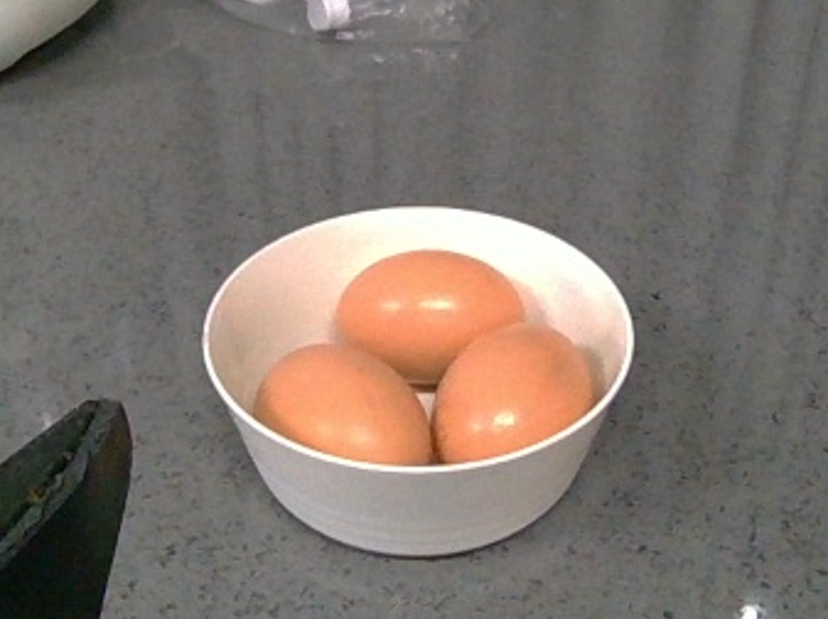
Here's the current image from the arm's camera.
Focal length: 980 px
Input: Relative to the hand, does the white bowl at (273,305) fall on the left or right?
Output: left
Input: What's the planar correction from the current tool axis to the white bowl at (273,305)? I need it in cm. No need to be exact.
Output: 6 centimeters left, then 10 centimeters down
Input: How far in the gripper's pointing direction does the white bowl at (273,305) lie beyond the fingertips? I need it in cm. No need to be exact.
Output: 17 centimeters
